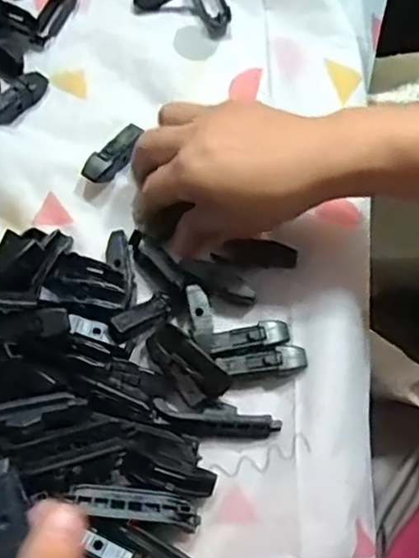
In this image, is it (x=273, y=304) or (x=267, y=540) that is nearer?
(x=267, y=540)

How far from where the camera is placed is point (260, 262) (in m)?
0.392

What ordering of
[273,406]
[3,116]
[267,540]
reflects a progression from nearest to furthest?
[267,540]
[273,406]
[3,116]

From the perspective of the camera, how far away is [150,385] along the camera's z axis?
1.181 feet

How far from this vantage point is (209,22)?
46.7 centimetres

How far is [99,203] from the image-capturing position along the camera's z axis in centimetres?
41.7

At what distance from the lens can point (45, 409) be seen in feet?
1.106

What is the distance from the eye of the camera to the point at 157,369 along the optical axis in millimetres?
368

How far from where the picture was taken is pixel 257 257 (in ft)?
1.280

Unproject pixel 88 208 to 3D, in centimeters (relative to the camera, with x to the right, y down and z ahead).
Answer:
(-8.2, -4.6, 41.6)

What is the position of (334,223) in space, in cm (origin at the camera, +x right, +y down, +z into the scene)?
(7.8, -3.3, 39.6)

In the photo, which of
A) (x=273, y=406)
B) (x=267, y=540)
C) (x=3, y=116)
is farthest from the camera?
(x=3, y=116)

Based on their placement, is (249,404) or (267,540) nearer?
(267,540)

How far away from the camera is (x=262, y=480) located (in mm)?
343

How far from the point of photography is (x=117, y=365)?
0.362 metres

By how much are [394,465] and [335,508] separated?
0.408 feet

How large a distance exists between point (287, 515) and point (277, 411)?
0.197ft

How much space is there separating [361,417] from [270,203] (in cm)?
13.5

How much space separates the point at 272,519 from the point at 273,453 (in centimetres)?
3.8

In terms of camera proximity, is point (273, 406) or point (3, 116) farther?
point (3, 116)

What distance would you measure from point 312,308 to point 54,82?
25.2 cm

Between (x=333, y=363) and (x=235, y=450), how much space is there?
0.078 meters

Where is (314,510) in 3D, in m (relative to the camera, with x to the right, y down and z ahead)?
(0.058, 0.129, 0.329)
